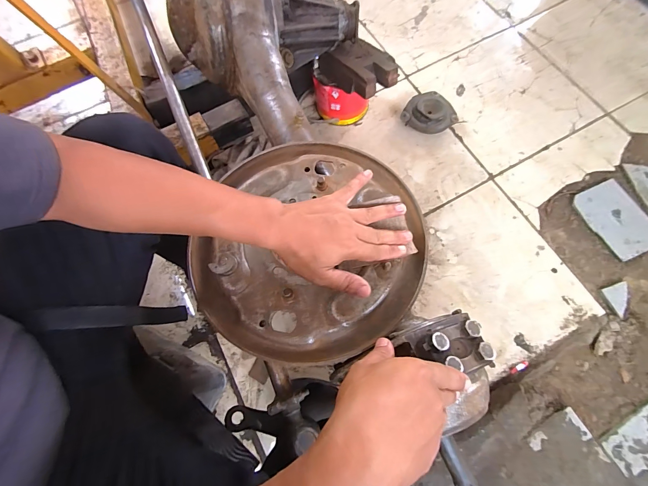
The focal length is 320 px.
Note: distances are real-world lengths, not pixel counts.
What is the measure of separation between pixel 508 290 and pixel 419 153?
16.39 inches

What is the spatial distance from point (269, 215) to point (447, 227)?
0.595 meters

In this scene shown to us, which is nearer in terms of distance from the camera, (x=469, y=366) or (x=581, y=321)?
(x=469, y=366)

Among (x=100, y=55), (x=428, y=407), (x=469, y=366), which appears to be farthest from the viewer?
(x=100, y=55)

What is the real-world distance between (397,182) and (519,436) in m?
0.571

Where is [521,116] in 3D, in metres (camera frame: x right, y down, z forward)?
(0.551, -0.354, 0.884)

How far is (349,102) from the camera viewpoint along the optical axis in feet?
2.701

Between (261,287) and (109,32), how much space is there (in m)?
0.861

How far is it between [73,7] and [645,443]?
195.1 cm

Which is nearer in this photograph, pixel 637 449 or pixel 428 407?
pixel 428 407

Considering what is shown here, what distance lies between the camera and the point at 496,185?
0.821 m

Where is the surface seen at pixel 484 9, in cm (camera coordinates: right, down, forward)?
(52.8, -76.5, 103.6)

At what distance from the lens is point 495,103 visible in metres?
0.905

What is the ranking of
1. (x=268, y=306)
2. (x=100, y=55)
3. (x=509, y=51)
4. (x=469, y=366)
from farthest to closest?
(x=509, y=51)
(x=100, y=55)
(x=268, y=306)
(x=469, y=366)

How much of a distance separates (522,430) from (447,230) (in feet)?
1.451

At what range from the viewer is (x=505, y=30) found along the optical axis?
101.1cm

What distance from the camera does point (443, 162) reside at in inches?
33.70

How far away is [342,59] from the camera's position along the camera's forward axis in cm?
72.8

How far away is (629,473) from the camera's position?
1.964 ft

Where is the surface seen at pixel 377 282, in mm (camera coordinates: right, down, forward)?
(65, 48, 383)

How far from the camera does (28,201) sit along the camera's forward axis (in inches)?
9.71

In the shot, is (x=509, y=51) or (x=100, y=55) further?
(x=509, y=51)

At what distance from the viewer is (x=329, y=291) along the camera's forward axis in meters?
0.381
